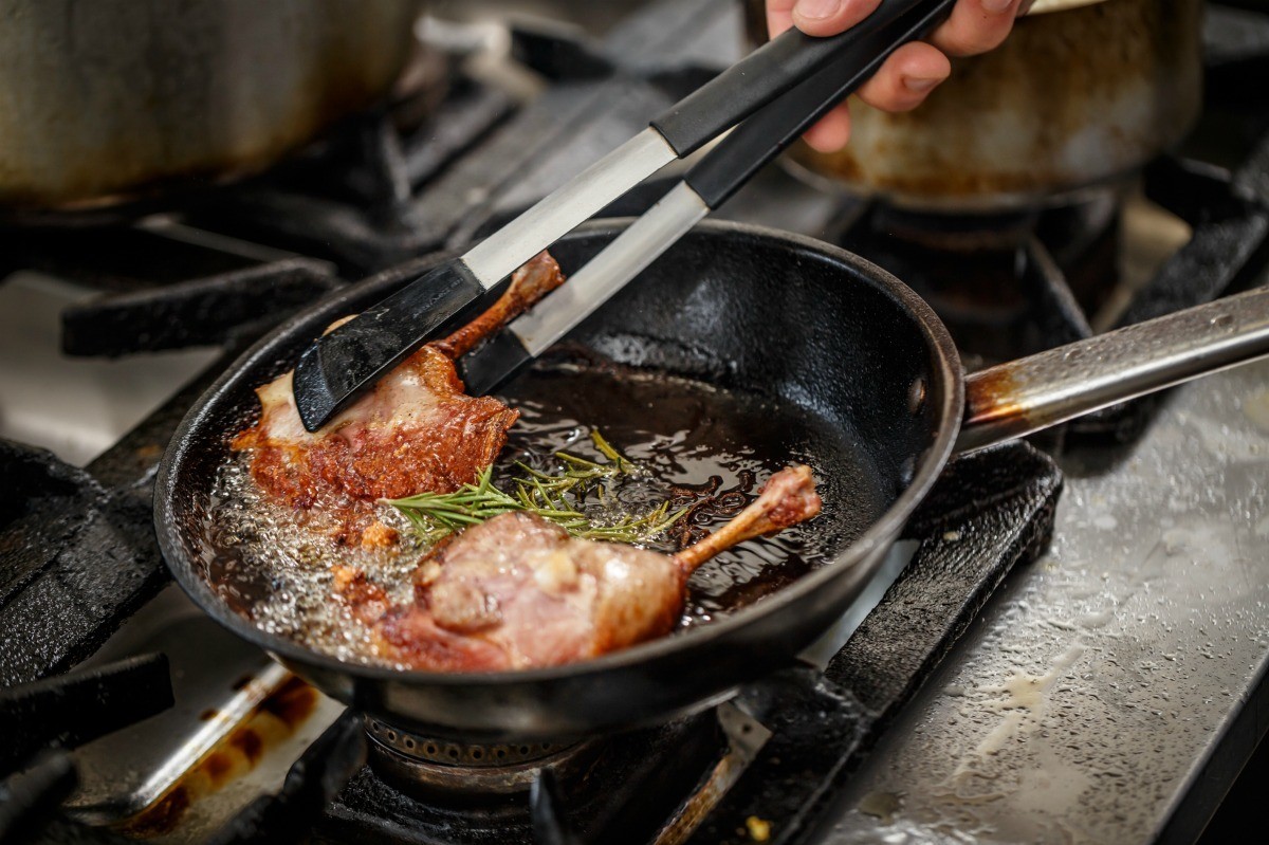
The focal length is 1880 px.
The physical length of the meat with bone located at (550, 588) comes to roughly fourteen centimetres.
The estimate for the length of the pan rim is twenty-four centimetres.
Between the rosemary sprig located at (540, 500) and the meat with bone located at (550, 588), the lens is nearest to the meat with bone.
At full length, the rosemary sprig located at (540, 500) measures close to ten centimetres.
